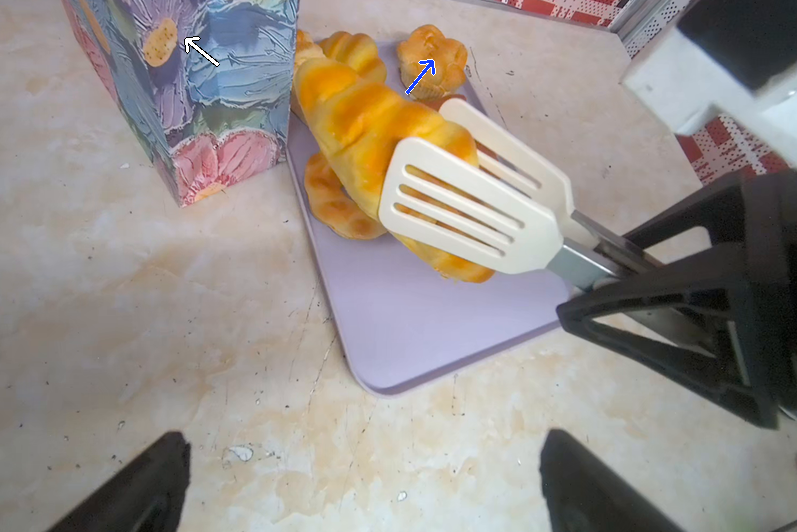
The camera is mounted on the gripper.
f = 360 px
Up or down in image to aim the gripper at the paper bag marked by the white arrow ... Up
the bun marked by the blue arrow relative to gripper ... Right by 8 centimetres; up by 8 centimetres; forward by 41 centimetres
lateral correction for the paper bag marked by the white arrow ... Left
